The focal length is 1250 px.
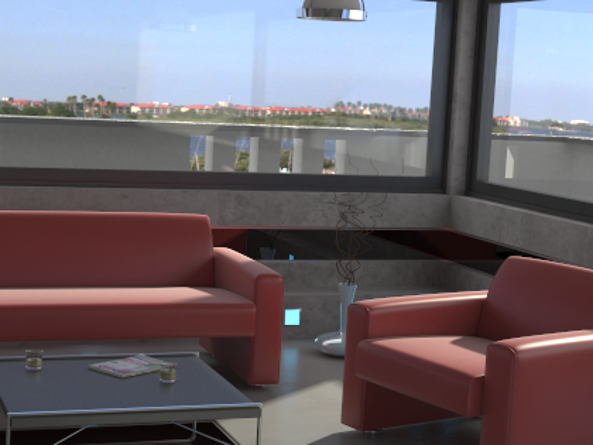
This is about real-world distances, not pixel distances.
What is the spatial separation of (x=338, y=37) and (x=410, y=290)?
1.85 meters

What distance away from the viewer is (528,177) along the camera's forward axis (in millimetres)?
8438

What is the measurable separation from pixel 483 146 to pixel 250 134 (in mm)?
1690

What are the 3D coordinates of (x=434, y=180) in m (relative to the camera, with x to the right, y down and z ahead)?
(1.00, -0.31, 9.12)

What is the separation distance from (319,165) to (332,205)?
31cm

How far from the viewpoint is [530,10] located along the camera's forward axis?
8442mm

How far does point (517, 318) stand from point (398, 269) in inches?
108

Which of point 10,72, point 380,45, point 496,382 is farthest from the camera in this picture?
point 380,45

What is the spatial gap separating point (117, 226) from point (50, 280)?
0.52m

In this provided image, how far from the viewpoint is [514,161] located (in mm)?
8612

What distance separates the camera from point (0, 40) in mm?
7976

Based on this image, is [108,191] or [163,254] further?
[108,191]

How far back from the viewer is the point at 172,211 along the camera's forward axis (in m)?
8.36

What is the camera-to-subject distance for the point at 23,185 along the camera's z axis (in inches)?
318

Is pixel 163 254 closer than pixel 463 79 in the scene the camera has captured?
Yes

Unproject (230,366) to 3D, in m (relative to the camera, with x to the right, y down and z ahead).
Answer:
(-0.38, 0.84, 7.29)

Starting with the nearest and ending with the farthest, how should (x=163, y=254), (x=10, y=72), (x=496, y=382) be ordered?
(x=496, y=382), (x=163, y=254), (x=10, y=72)

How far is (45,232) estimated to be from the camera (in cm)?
727

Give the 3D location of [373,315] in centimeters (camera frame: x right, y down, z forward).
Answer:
(37, 45, 611)

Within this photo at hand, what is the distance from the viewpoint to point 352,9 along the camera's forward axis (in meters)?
6.80

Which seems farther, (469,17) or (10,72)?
(469,17)

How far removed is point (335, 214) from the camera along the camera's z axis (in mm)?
8777

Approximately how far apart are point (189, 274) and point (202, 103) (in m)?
1.48
